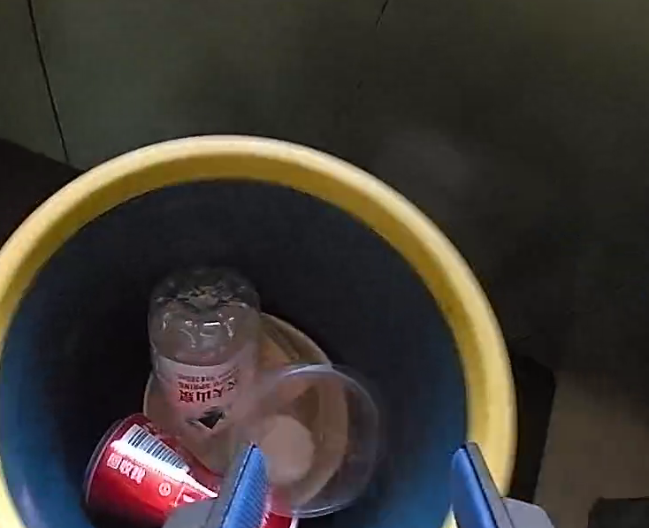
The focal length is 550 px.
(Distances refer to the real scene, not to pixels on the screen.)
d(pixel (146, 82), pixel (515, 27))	417mm
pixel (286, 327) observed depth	349mm
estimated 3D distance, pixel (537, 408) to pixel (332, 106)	687mm
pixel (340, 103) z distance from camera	532mm
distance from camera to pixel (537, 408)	922mm
